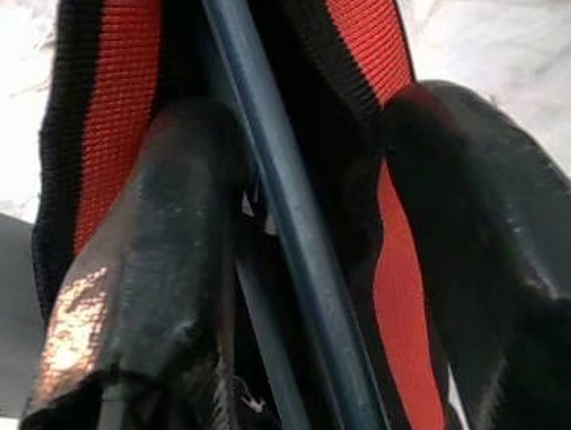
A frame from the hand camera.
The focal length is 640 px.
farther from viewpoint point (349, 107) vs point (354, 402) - Point (349, 107)
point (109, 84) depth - 3.4in
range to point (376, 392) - 3.2in
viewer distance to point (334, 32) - 3.9in
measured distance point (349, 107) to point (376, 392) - 1.7in
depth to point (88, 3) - 3.2in
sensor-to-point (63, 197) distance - 3.6in
